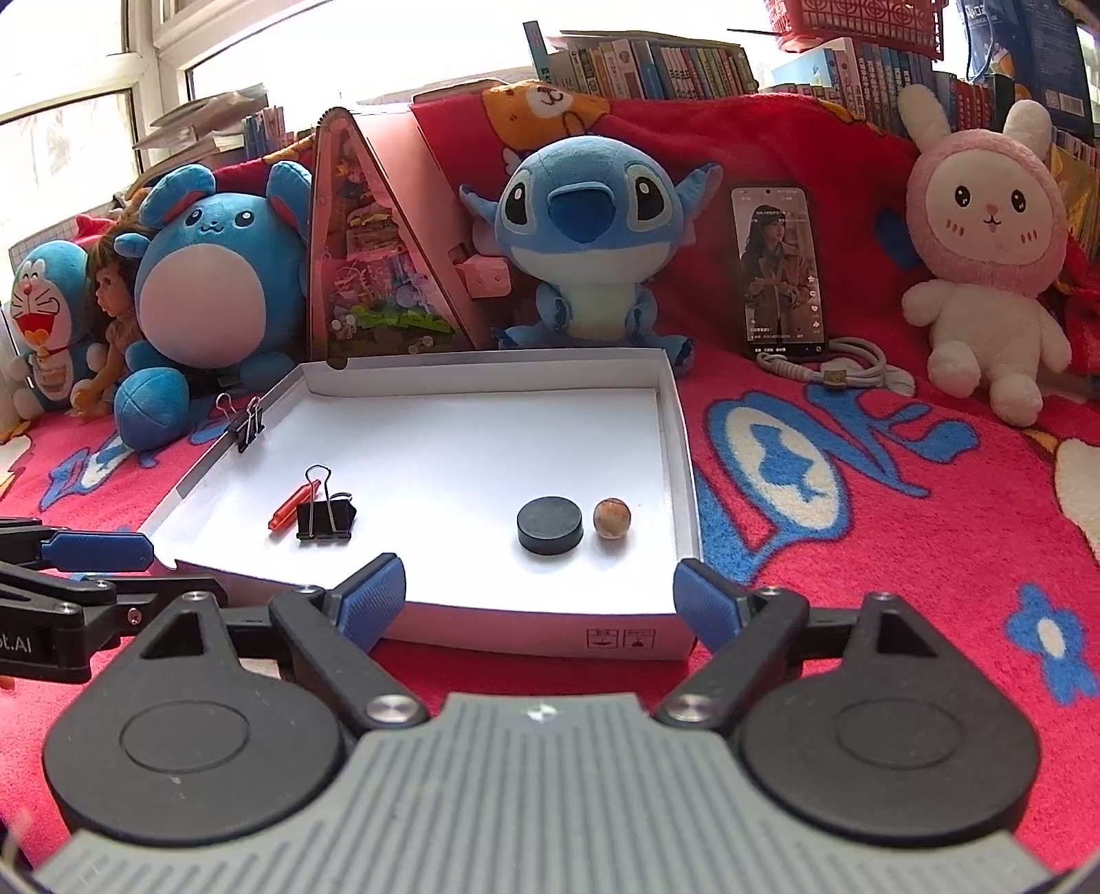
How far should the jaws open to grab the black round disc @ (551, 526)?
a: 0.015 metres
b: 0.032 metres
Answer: b
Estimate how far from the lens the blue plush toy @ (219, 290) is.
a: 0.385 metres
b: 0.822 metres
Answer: a
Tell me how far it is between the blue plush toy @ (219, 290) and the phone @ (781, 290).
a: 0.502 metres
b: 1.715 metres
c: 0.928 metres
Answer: a
